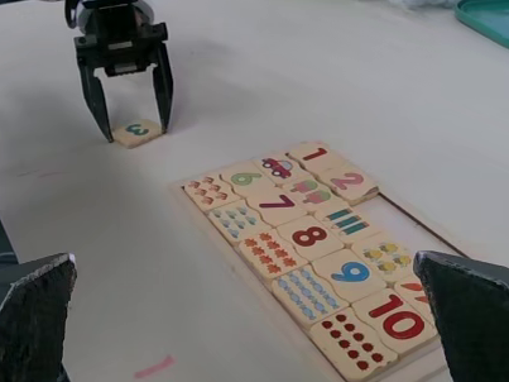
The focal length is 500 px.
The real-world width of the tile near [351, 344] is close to 3.6 centimeters.
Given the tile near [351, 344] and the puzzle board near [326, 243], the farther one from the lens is the puzzle board.
